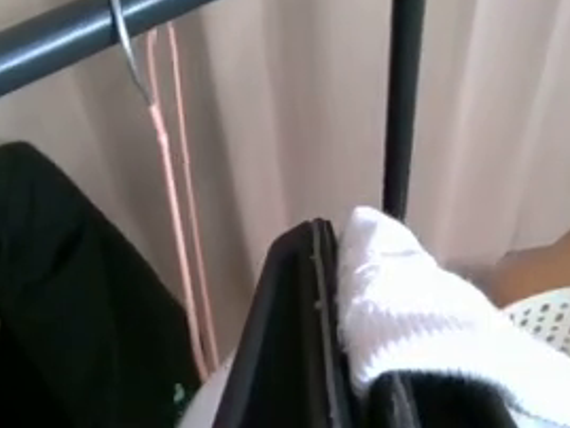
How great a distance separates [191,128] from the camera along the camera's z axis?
2.352ft

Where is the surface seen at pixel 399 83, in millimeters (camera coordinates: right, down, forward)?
(76, -85, 466)

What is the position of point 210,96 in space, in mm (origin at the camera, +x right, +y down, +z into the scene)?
(-72, -113, 690)

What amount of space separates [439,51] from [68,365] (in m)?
0.61

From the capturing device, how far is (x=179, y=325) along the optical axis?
29.61 inches

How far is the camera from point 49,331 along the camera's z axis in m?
0.50

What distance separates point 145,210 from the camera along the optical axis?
2.653 feet

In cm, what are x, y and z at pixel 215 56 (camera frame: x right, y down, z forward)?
(-6.4, -14.5, 66.1)

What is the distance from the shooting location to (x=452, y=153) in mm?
1092

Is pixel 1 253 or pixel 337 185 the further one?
pixel 337 185

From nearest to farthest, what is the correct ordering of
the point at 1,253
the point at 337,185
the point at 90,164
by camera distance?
the point at 1,253 < the point at 90,164 < the point at 337,185

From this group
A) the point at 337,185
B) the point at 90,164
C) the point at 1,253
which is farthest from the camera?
the point at 337,185

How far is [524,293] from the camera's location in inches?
63.61

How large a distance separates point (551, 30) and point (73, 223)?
773mm

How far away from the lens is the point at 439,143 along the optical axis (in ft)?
3.42

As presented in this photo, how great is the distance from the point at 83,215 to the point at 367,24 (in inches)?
15.73

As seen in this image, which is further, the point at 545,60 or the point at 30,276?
the point at 545,60

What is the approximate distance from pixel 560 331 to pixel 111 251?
968 mm

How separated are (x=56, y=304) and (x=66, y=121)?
0.703 ft

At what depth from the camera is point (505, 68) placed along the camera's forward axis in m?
1.01

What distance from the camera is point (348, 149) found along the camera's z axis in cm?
93.3

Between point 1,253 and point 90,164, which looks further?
point 90,164

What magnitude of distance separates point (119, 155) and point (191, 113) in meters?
0.09
